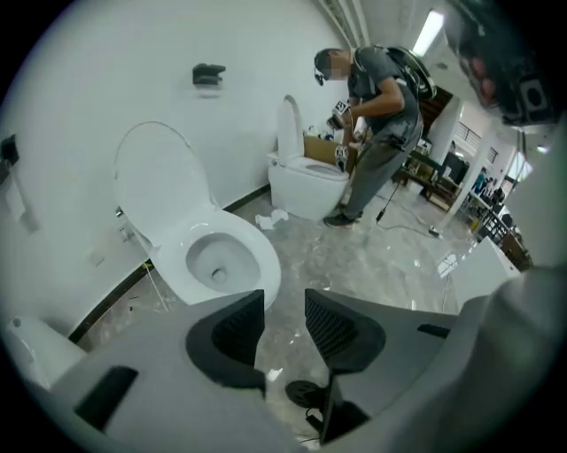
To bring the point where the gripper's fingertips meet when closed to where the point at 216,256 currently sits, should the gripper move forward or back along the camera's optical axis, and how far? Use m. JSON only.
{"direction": "forward", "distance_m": 0.463}

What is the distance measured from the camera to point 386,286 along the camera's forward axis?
2.492 feet

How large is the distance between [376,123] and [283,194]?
877 millimetres

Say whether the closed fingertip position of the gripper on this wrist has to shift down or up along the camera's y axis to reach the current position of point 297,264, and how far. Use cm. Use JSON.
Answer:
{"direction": "down", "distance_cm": 20.4}

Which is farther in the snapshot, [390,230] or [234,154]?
[390,230]

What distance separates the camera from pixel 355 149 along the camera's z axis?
3.146 feet

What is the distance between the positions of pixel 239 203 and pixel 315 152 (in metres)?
0.862

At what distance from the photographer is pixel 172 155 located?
37.6 cm

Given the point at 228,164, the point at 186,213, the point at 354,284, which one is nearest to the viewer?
the point at 186,213

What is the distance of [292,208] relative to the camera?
47.00 inches

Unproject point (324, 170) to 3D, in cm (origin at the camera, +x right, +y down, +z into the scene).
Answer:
(33.8, -45.4, 102.4)

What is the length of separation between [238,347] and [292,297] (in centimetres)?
72.8

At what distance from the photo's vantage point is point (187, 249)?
1.407 feet

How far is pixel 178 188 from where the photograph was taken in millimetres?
433

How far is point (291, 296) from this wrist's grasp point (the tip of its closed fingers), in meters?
0.696

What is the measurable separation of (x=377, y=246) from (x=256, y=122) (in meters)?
1.482

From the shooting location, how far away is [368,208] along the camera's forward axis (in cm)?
144.5

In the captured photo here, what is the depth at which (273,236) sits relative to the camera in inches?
40.65

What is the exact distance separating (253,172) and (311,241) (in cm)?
82.6

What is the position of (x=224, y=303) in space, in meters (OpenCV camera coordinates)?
(-0.036, 0.048, 0.071)

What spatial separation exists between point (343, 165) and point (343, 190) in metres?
0.191

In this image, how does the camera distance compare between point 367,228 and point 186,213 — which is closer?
point 186,213

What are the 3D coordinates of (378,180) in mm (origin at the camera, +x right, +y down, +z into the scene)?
(659, -310, 786)

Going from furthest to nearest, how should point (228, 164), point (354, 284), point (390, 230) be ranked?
point (390, 230) → point (228, 164) → point (354, 284)

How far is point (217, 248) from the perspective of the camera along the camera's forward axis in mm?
560

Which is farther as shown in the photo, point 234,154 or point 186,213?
point 234,154

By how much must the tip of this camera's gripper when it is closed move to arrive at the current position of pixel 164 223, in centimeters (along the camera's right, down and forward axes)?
(-46.0, -6.2, 30.1)
